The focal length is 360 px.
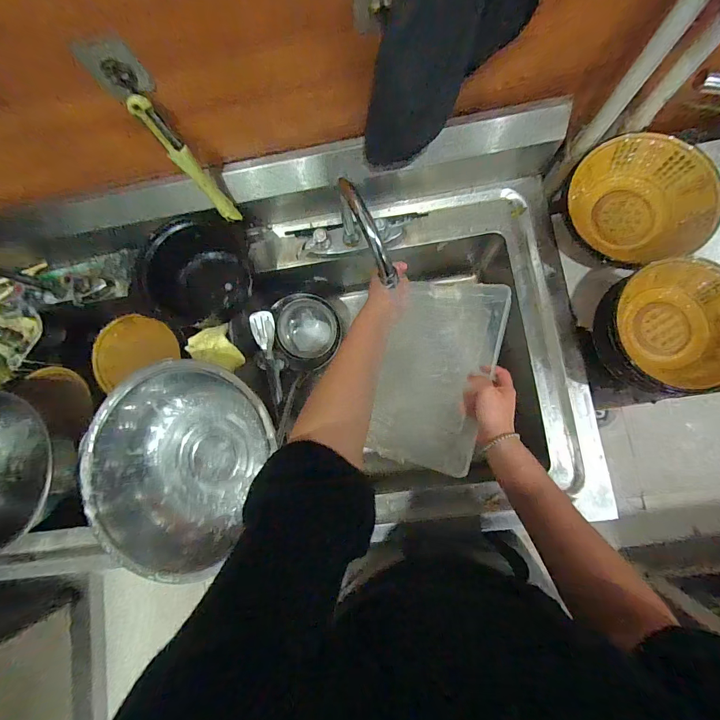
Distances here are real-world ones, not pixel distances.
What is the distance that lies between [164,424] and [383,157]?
21.37 inches

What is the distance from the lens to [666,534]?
113.9 cm

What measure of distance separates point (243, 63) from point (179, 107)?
0.310 ft

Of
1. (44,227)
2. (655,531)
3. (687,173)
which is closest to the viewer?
(687,173)

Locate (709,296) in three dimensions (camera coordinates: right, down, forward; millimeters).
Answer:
(460, -84, 467)

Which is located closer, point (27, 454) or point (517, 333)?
point (517, 333)

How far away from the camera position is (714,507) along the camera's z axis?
115.4 cm

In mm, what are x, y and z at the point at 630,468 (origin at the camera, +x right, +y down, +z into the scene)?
(917, 368, 1204)

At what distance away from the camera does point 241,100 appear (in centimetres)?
46.0

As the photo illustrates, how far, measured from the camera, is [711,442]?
120.2 centimetres

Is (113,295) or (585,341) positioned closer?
(585,341)

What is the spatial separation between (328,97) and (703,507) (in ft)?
5.234

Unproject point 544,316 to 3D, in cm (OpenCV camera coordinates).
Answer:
(29.5, -6.9, 56.7)

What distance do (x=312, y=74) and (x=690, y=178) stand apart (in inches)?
21.50

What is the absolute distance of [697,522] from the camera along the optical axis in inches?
45.69

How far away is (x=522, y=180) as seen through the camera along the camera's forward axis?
585 millimetres

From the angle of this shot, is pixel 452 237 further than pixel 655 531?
No

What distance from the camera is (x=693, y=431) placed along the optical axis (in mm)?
1212

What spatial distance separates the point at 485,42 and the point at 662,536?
145.0 cm

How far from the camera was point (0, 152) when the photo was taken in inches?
21.96

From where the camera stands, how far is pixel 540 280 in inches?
22.68

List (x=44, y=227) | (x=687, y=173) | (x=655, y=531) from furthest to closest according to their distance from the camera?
(x=655, y=531) > (x=44, y=227) > (x=687, y=173)

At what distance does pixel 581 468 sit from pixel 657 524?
3.100 ft
